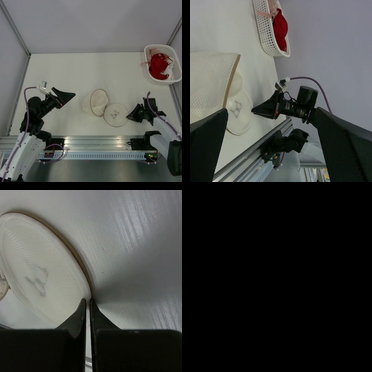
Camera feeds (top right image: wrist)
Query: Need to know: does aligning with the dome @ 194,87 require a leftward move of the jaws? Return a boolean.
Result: True
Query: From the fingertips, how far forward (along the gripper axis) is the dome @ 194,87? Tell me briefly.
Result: Roughly 0.112 metres ahead of the tips.
